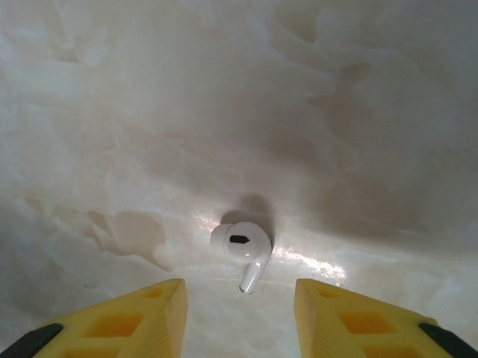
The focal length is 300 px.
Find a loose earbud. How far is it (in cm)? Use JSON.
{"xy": [241, 248], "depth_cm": 10.6}
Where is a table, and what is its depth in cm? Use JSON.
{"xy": [112, 112], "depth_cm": 11.4}
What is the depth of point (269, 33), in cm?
9.0
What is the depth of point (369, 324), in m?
0.07
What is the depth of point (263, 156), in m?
0.10
